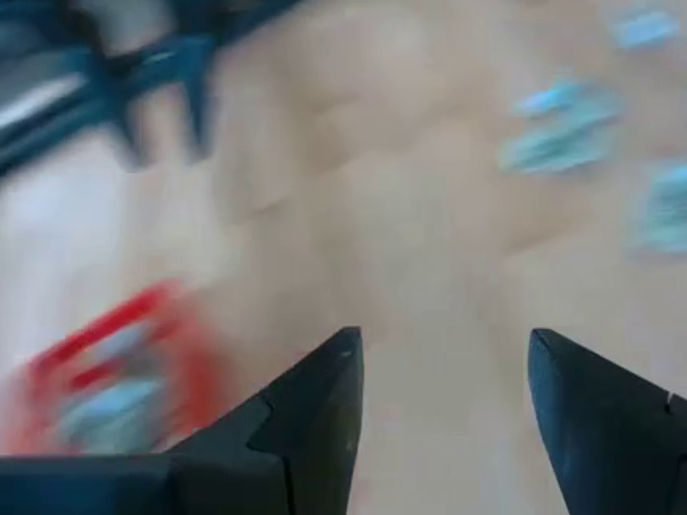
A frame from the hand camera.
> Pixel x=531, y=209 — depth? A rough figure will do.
I'd estimate 0.29 m.
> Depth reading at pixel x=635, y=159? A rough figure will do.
That's 0.28 m.
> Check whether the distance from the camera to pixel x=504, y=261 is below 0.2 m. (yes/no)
No
